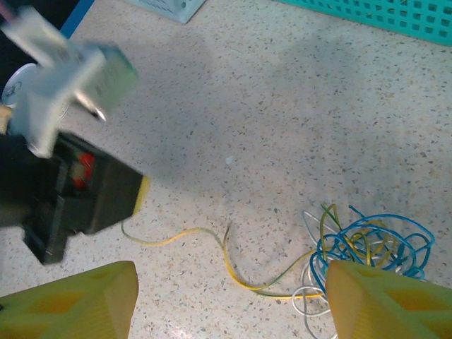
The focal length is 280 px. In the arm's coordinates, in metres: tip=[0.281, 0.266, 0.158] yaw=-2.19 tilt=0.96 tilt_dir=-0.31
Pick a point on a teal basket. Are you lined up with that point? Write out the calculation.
Teal basket: pixel (422, 19)
Spot straight below the gripper: (303, 288)
Gap right in the image ≈ 0.123 m
Gap up in the image ≈ 0.194 m
Image right, in the arm's axes = (cos(yaw), sin(yaw)) = (cos(-2.19), sin(-2.19)) = (-0.580, -0.814)
Image up, in the arm's axes = (-sin(yaw), cos(yaw)) = (0.814, -0.580)
Move = gap right * image right + gap up * image up = 0.123 * (-0.580, -0.814) + 0.194 * (0.814, -0.580) = (0.087, -0.213) m
Goal = tip + move = (0.281, 0.266) + (0.087, -0.213) = (0.368, 0.053) m
Distance to move = sqrt(0.087^2 + (-0.213)^2) = 0.230 m
Lined up (within 0.02 m)? 0.230 >= 0.02, so no
